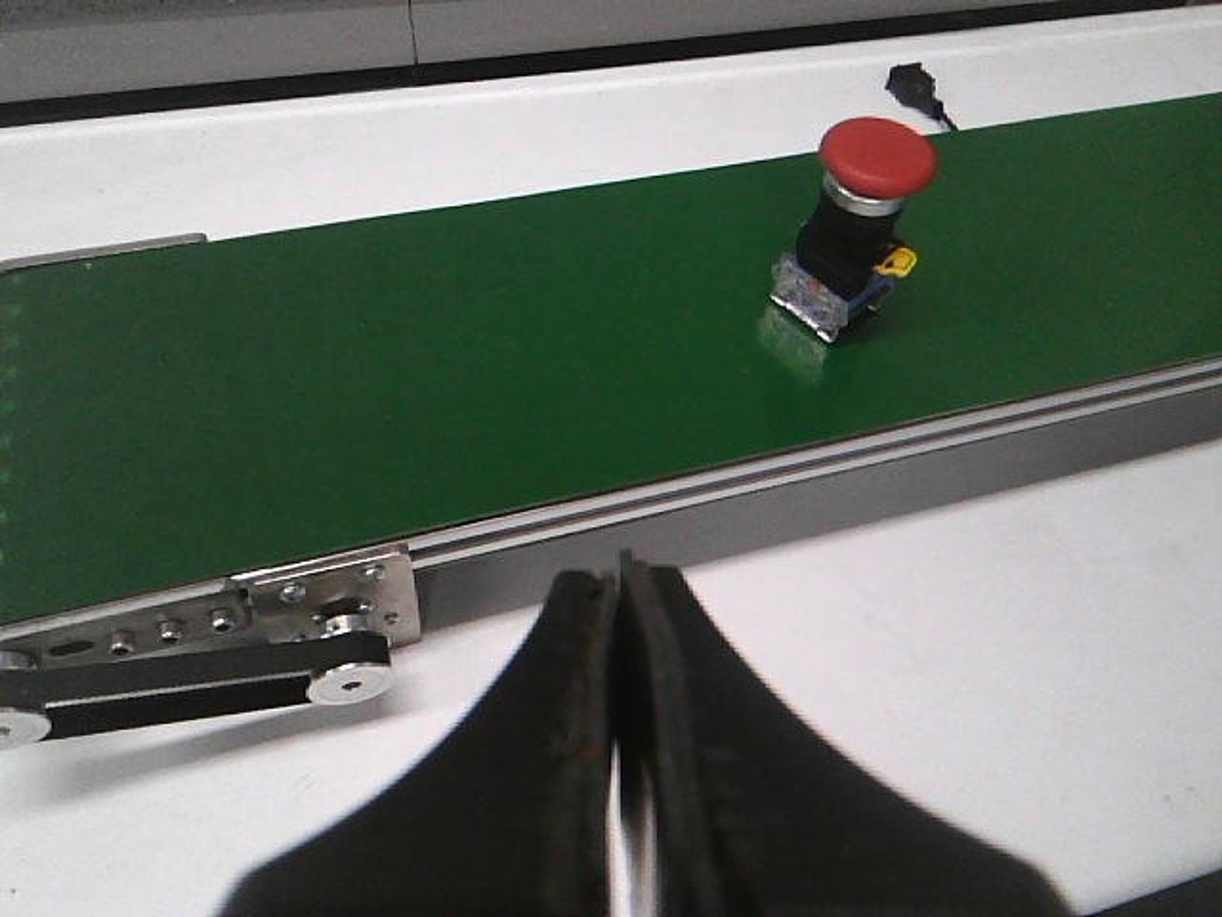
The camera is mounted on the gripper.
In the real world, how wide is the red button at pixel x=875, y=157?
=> roughly 3.5 centimeters
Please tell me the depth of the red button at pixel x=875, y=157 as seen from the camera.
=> roughly 29.4 centimeters
